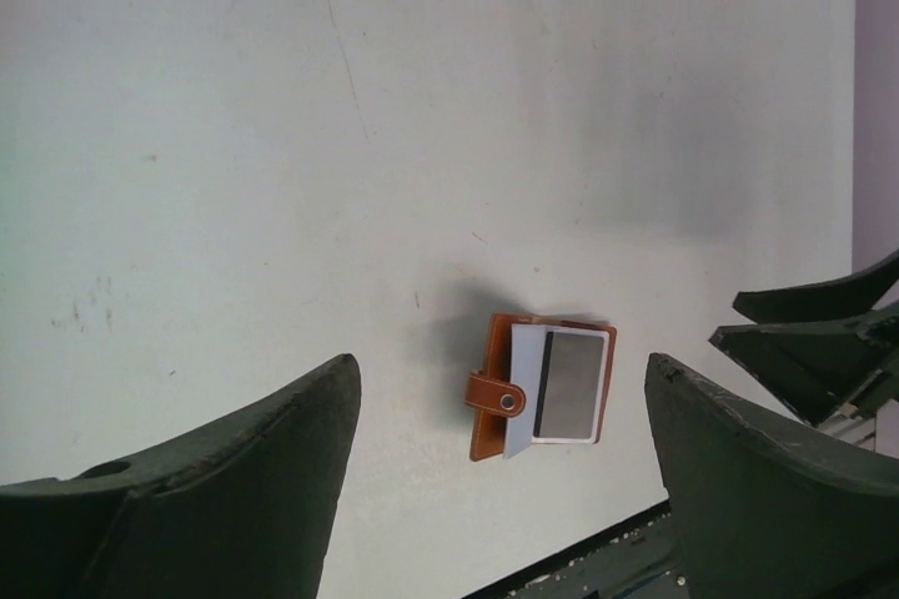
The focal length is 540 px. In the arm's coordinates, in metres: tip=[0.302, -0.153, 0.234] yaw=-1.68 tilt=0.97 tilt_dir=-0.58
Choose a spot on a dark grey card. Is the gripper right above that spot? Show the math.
Dark grey card: pixel (568, 393)
Spot straight below the gripper: (310, 314)
Error right in the picture ≈ 0.197 m
Error up in the picture ≈ -0.073 m
Picture right, in the arm's axes = (cos(yaw), sin(yaw)) = (cos(-1.68), sin(-1.68)) = (-0.109, -0.994)
Picture up, in the arm's axes = (-sin(yaw), cos(yaw)) = (0.994, -0.109)
Move = error right · picture right + error up · picture up = 0.197 · (-0.109, -0.994) + (-0.073) · (0.994, -0.109) = (-0.094, -0.188) m
Target = tip + move = (0.302, -0.153) + (-0.094, -0.188) = (0.208, -0.341) m
Distance to move = √((-0.094)² + (-0.188)²) = 0.210 m
Lined up (within 0.02 m)? 0.210 ≥ 0.02, so no
